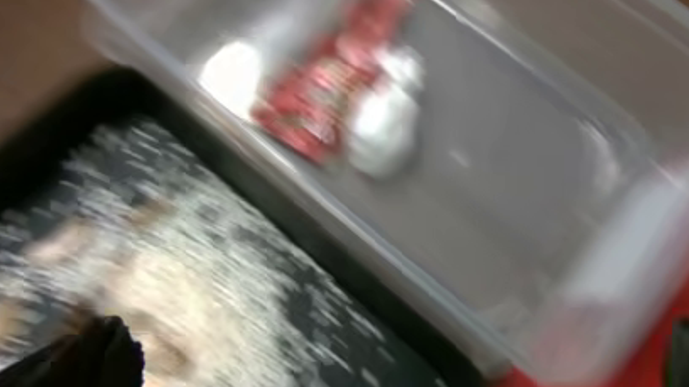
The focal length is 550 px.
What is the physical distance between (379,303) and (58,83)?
23.4cm

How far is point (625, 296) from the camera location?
204mm

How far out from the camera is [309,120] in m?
0.324

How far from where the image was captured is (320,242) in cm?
30.1

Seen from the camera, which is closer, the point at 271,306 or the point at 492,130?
the point at 271,306

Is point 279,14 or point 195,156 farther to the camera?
point 279,14

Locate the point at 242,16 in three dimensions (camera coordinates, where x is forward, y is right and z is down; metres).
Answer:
(0.358, -0.066, -0.116)

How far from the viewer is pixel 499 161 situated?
32.6 cm

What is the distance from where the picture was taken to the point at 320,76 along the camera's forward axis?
1.080 ft

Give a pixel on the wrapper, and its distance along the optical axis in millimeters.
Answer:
(326, 85), 328 millimeters

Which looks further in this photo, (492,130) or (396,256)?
(492,130)

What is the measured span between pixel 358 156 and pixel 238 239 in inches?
3.17

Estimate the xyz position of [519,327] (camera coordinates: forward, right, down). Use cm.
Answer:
(29.4, 9.5, 7.2)

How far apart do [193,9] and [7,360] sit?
222 mm

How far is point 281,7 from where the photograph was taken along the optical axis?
1.180 feet

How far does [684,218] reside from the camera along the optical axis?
0.699ft

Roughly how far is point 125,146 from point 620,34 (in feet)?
0.934

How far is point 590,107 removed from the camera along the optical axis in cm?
33.4

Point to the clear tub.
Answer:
(656,201)
